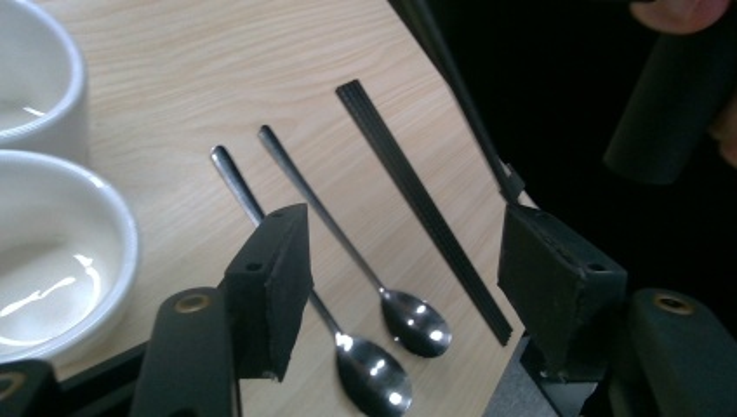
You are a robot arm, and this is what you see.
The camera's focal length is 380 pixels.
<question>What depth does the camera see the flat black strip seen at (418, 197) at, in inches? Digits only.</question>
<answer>11.7</answer>
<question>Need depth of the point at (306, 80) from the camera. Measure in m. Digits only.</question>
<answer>0.282</answer>
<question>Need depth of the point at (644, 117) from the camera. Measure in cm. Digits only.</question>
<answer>12.7</answer>
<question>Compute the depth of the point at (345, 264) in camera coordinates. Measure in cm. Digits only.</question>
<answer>24.2</answer>
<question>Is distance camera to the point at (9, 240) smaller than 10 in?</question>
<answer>yes</answer>
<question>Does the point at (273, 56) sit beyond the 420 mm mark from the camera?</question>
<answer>no</answer>
